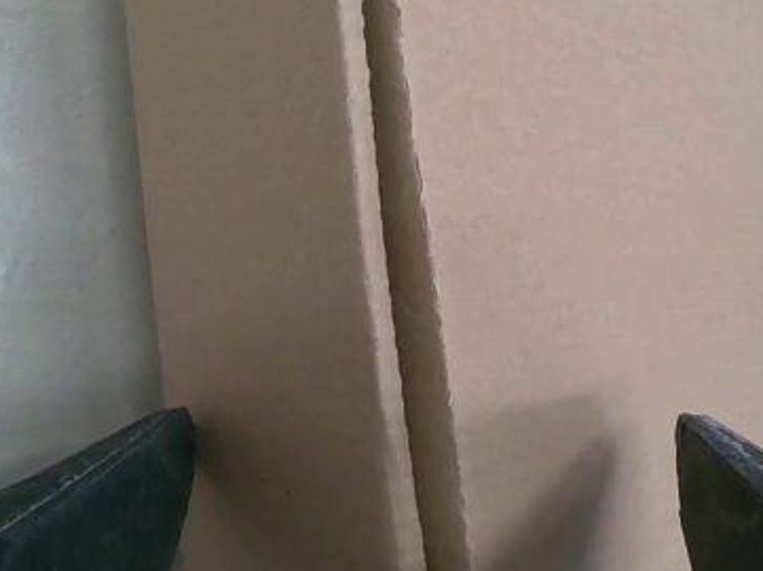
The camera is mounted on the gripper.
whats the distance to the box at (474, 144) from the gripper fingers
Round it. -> Close to 5 centimetres.
